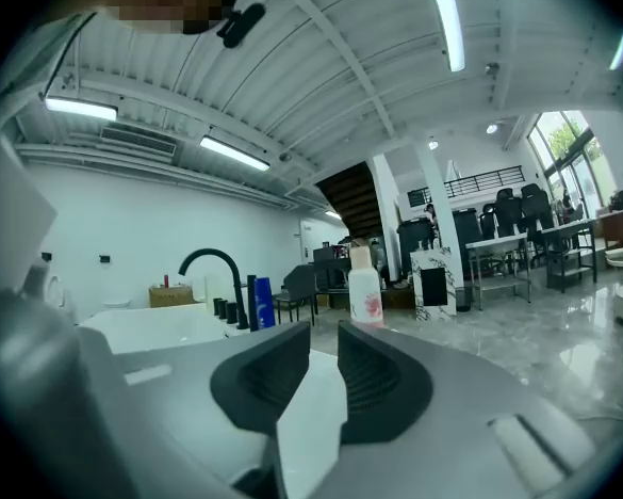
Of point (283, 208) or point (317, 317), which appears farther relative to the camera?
point (283, 208)

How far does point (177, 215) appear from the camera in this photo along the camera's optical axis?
251.8 cm

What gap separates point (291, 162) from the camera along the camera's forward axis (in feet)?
9.39

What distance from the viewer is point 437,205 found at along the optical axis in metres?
1.81

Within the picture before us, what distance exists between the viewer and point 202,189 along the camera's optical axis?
2.87 meters

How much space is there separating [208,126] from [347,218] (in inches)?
146.67

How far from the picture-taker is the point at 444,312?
4.516 feet

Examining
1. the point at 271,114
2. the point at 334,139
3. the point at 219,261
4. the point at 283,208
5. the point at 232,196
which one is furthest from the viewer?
the point at 283,208

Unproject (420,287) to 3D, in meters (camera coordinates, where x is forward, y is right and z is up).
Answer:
(1.582, 1.236, -0.442)

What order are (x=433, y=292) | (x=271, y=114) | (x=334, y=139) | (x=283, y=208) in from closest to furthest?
(x=433, y=292)
(x=271, y=114)
(x=334, y=139)
(x=283, y=208)

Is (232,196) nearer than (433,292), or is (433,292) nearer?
(433,292)

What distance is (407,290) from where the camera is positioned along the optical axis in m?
2.04

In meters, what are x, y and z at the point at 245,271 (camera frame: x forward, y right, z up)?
(3.486, -1.486, -0.492)

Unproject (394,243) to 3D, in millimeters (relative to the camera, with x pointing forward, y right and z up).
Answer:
(2626, 1471, 101)

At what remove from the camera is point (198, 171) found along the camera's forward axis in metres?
2.81

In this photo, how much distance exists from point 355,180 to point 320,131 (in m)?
1.48

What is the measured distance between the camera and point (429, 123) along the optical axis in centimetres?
173.4

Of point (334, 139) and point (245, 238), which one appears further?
point (245, 238)

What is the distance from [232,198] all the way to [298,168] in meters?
1.66

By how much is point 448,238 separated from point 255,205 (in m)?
4.03

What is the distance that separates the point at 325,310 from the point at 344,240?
1.78 meters

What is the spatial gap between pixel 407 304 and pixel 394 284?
37.5 centimetres

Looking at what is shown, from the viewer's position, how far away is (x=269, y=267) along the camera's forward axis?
3997 millimetres
